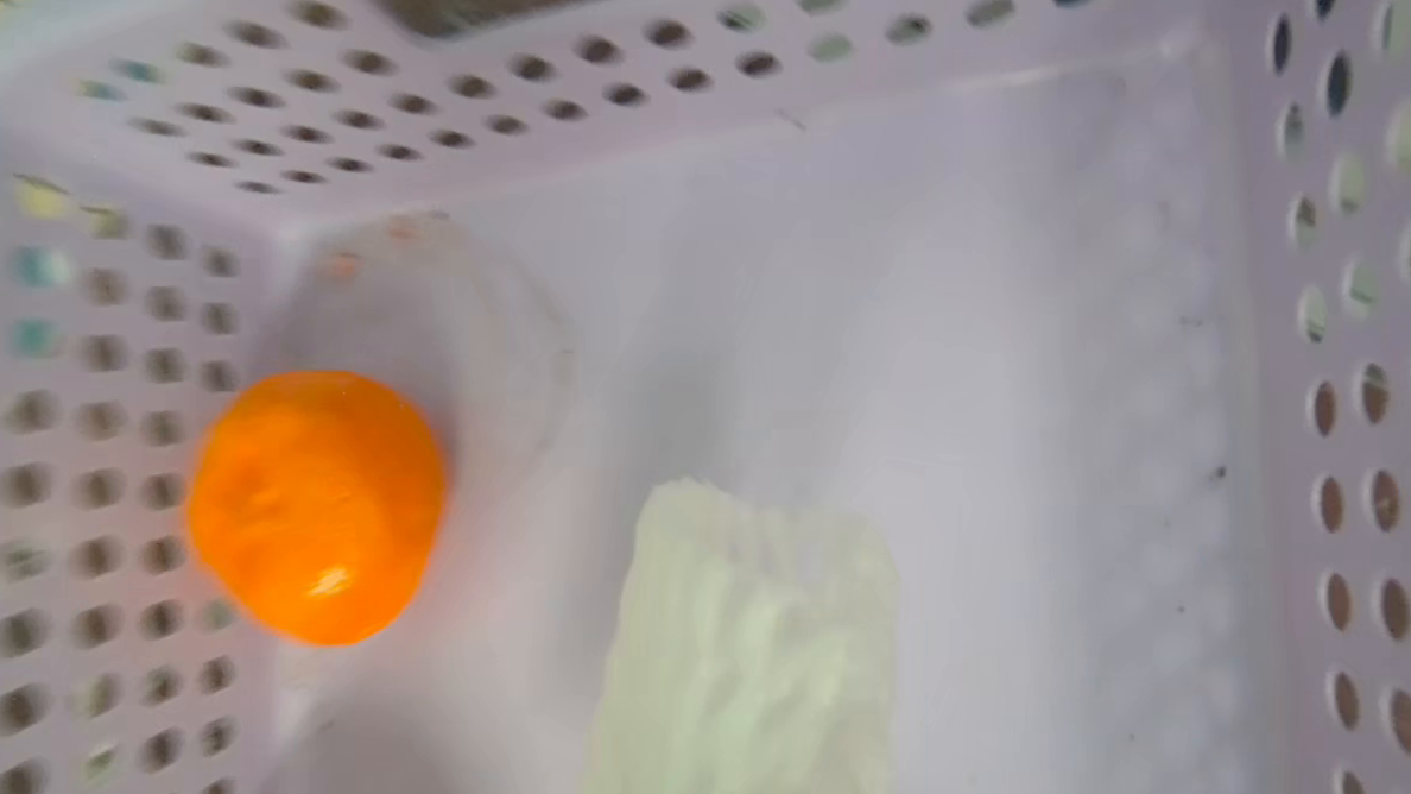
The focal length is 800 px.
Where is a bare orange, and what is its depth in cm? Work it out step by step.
Location: (315, 508)
Opposite edges: (199, 465), (433, 541)
Size in pixels = sqrt((433 - 199)**2 + (541 - 465)**2) = 246 px
Physical size ~ 5.6 cm
Depth = focal length * physical size / size in pixels = 800 * 5.6 / 246 = 18.2 cm
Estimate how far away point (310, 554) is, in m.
0.177
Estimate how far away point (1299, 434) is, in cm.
13.9
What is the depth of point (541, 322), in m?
0.206
